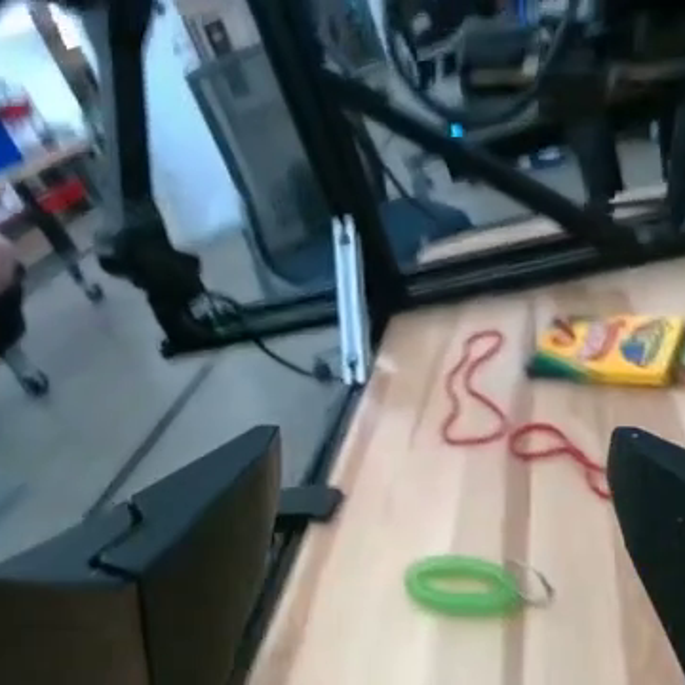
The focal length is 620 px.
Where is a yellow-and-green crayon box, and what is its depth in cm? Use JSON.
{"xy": [617, 351], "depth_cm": 42.5}
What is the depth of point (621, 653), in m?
0.265
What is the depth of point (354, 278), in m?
0.558
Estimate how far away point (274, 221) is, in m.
1.973
